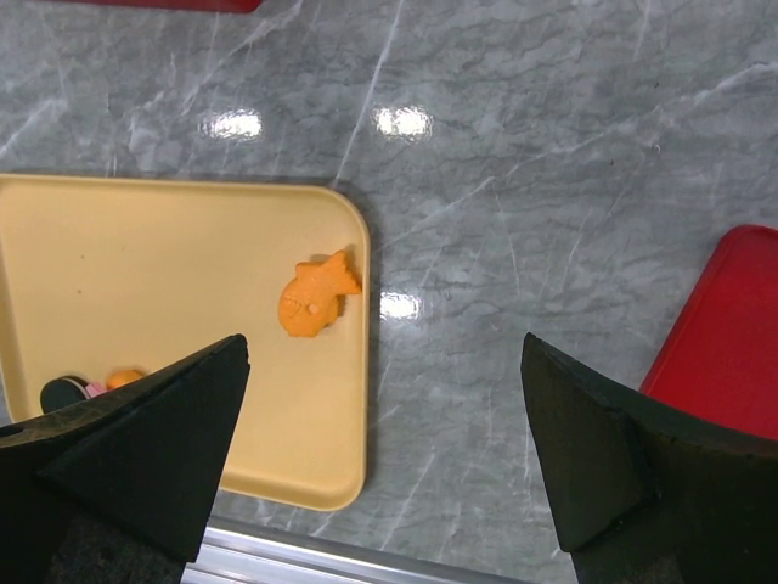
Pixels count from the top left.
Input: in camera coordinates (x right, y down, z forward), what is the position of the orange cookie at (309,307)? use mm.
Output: (-54, 11, 294)
